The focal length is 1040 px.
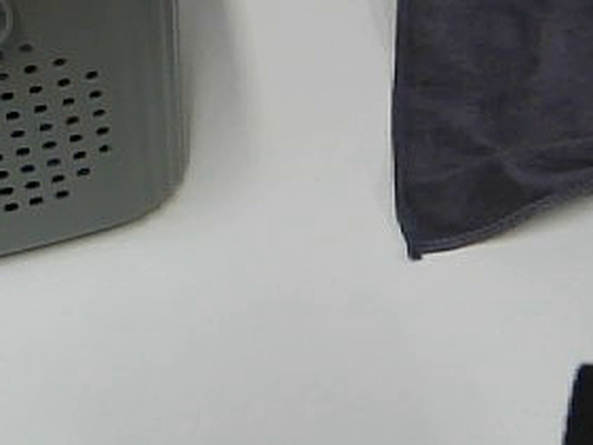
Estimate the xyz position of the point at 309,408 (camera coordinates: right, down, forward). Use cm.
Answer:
(0.4, 7.1, 40.3)

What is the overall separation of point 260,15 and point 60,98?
19.4cm

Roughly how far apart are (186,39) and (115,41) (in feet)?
0.567

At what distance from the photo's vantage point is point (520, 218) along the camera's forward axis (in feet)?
1.478

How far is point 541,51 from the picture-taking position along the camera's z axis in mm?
522

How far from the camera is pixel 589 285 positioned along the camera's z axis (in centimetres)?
44.0

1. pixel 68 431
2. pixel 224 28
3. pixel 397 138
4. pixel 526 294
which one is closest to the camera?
pixel 68 431

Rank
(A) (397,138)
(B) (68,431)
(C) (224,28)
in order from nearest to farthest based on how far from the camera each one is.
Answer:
1. (B) (68,431)
2. (A) (397,138)
3. (C) (224,28)

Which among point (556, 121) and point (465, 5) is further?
point (465, 5)

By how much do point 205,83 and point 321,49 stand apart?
0.206 ft

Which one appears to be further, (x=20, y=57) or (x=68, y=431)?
(x=68, y=431)

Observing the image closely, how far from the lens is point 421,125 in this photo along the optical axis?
1.610ft

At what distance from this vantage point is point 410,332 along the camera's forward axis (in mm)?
425

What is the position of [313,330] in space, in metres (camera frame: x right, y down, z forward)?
(0.007, 0.043, 0.424)

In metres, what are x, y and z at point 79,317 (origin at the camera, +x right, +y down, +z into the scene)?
(-0.090, 0.039, 0.426)

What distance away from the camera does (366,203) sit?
465mm

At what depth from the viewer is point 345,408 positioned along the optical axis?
0.403 metres

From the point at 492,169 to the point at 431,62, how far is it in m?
0.084

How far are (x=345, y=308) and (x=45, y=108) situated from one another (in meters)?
0.147

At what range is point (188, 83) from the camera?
20.13 inches

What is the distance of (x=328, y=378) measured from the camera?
41.1 centimetres

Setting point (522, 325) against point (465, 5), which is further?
point (465, 5)
